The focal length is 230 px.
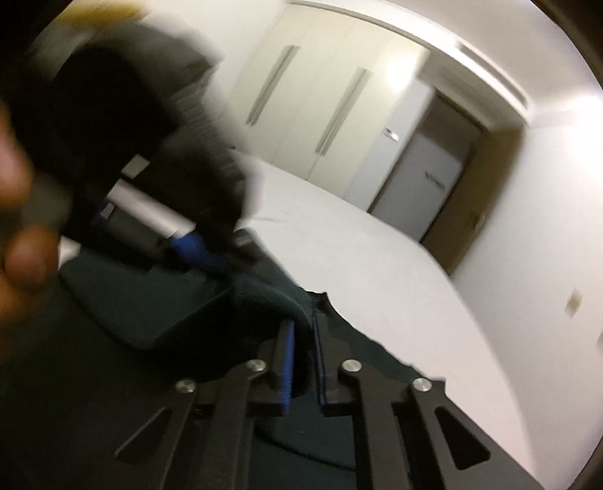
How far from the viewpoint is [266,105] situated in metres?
1.891

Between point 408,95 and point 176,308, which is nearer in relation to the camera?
point 176,308

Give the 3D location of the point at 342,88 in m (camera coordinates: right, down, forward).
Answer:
(0.377, -1.577, 1.690)

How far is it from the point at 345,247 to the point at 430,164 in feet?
9.816

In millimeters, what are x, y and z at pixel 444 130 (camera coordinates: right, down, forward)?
(2046, -1831, 2455)

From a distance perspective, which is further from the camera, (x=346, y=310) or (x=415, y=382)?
(x=346, y=310)

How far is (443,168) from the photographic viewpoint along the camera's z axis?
8.802ft

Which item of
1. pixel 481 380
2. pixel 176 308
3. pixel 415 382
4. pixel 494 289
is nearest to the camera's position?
pixel 415 382

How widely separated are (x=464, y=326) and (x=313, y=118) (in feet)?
6.722

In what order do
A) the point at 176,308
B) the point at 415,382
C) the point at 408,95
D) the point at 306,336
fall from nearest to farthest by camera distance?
the point at 415,382 < the point at 306,336 < the point at 176,308 < the point at 408,95

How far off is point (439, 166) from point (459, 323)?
10.005 feet

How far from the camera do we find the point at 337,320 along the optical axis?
0.323 m

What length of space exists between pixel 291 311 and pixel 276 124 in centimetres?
228.8

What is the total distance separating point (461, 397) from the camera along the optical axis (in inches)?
10.58

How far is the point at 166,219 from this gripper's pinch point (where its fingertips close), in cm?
34.6

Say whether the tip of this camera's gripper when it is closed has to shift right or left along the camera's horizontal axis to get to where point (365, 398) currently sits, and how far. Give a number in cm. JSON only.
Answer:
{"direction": "right", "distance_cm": 1.9}

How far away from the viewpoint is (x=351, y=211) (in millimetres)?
1099

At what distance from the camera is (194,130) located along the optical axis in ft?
0.248

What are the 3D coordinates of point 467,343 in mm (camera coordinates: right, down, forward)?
(416, 210, 440)

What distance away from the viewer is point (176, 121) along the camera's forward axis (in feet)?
0.231

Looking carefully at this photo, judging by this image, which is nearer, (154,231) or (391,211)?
(154,231)

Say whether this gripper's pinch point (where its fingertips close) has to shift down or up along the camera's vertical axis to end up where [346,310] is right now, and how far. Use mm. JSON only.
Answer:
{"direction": "down", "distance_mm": 47}

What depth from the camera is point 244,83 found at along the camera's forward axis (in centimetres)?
180.7

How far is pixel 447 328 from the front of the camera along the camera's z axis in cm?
46.8

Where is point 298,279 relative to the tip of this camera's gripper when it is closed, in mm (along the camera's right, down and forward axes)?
(-6, -3, 253)

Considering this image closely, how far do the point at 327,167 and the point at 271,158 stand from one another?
0.559 meters

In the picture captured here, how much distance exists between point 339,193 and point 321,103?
91.1 cm
